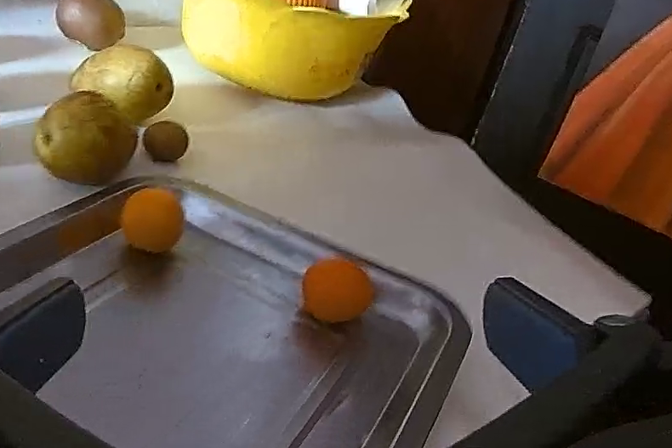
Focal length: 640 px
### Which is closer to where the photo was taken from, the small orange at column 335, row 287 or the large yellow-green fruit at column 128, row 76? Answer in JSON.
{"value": "small orange"}

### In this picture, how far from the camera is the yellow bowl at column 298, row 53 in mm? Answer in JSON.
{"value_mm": 495}

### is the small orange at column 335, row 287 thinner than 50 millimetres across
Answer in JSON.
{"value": true}

